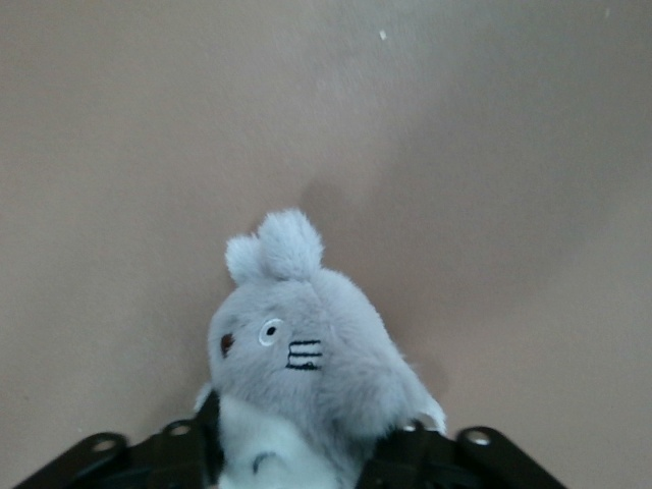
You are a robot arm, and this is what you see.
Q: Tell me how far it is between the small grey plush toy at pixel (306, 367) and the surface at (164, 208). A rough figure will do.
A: 0.10 m
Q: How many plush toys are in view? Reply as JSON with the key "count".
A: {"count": 1}
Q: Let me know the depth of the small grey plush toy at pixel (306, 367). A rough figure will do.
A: 0.12 m
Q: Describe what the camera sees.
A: A soft grey toy with a white belly sits between the two black jaws of a gripper at the bottom of the view. Behind it is a plain beige-brown surface with soft shadows and a tiny white speck near the top.
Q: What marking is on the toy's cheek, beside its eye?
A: Short dark horizontal lines on a white patch
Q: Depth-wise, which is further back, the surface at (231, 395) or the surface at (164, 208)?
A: The surface at (164, 208)
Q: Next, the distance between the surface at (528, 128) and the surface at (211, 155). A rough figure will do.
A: 0.15 m
